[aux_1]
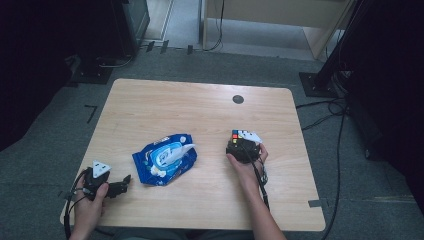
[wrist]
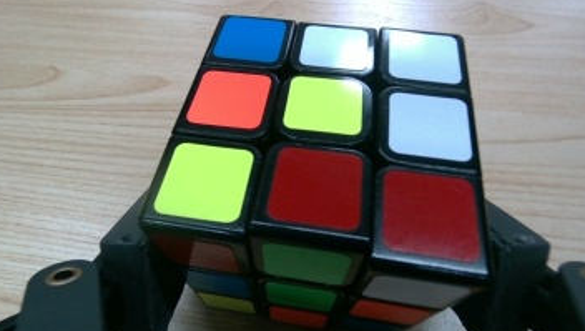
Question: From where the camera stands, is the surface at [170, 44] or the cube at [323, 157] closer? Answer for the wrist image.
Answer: The cube at [323, 157] sits closer.

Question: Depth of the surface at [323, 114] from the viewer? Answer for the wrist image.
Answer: I'd say 0.065 m.

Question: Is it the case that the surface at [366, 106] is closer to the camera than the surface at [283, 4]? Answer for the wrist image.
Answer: yes

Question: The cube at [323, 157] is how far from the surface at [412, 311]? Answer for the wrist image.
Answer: Approximately 0.033 m.

